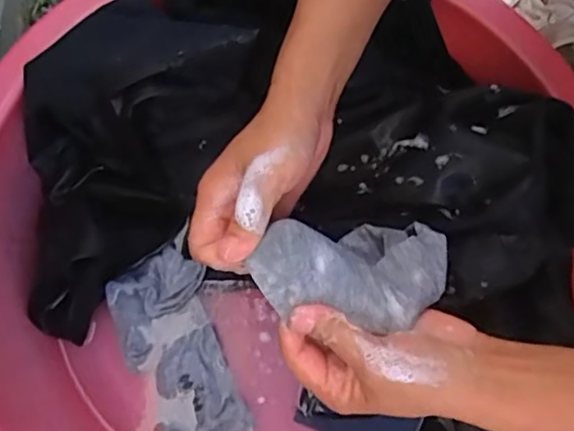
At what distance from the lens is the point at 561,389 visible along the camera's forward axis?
342 mm

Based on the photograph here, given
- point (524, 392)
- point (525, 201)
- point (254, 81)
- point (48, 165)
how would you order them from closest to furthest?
point (524, 392), point (525, 201), point (254, 81), point (48, 165)

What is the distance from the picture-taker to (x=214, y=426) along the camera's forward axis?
549mm

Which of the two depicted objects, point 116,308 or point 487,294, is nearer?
point 487,294

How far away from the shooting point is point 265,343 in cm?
56.4

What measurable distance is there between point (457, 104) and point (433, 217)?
8.7 centimetres

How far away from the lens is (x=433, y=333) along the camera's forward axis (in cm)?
37.0

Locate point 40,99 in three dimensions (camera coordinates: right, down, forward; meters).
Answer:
(-0.187, -0.088, 0.452)

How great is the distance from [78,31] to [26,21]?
0.180 metres

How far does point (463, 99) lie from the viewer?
458mm

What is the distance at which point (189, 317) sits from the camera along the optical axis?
560 mm

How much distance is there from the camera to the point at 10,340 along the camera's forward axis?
0.496 m

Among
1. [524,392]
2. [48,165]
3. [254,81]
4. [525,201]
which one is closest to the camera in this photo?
[524,392]

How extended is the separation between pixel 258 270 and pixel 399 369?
0.314 feet

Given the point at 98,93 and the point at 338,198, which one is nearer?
the point at 98,93

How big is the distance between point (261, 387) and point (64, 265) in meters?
0.203

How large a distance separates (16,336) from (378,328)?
0.308m

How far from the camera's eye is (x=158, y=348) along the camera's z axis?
1.824 feet

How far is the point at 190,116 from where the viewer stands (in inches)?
18.67

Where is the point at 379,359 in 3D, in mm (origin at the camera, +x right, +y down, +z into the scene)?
(50, 77, 340)

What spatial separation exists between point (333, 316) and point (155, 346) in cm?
25.5

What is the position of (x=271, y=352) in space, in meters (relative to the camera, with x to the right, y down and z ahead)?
(-0.014, 0.121, 0.564)

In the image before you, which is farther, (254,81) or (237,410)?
(237,410)
